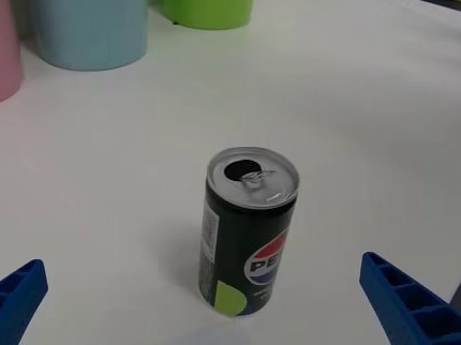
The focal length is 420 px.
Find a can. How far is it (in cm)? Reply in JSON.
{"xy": [249, 244], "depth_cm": 23.4}
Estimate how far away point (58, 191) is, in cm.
36.6
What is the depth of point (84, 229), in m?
0.331
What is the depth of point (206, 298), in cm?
28.1
